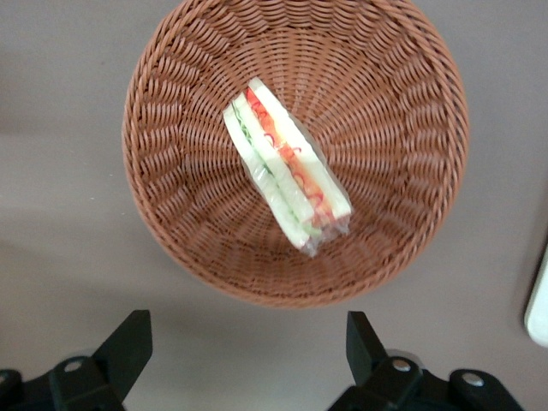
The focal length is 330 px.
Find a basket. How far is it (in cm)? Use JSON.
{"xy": [172, 215], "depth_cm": 32.3}
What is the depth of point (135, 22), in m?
0.306
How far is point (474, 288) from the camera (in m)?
0.372
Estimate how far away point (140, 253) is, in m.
0.378
